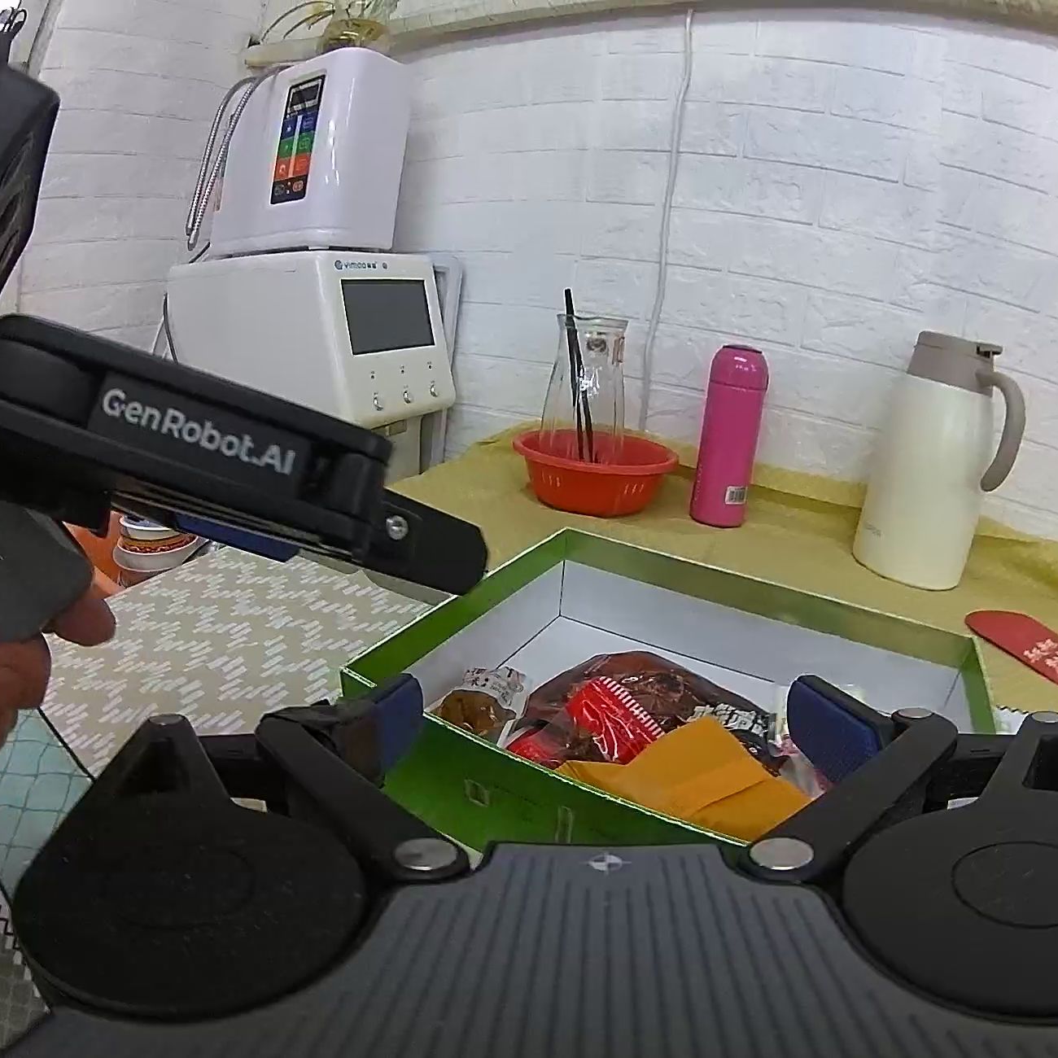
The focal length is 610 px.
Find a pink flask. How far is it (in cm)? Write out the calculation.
Location: (738, 373)
Endpoints: (701, 431), (757, 440)
Size in pixels = sqrt((757 - 701)**2 + (440 - 431)**2) = 57 px
True size ~ 6.2 cm
Depth = focal length * true size / size in pixels = 610 * 6.2 / 57 = 66.4 cm
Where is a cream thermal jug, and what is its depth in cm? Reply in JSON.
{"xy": [929, 483], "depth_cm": 54.7}
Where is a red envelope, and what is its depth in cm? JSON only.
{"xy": [1042, 644], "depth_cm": 45.6}
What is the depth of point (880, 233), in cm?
59.3
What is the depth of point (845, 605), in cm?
34.7
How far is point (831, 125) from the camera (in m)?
0.570
